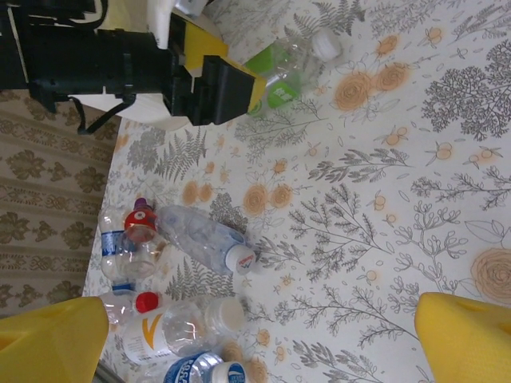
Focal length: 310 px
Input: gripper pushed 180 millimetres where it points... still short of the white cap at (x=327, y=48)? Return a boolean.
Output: True
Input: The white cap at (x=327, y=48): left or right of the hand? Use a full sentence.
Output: In the photo, the white cap at (x=327, y=48) is found to the right of the gripper.
